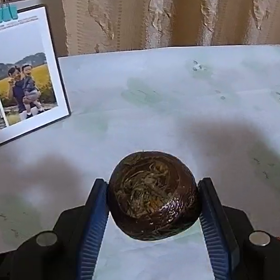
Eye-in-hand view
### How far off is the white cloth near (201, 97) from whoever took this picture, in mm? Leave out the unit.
395

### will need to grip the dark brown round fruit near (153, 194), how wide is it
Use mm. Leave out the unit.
37

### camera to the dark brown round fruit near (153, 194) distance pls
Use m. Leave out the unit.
0.105

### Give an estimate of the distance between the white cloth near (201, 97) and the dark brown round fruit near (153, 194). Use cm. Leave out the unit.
30.3

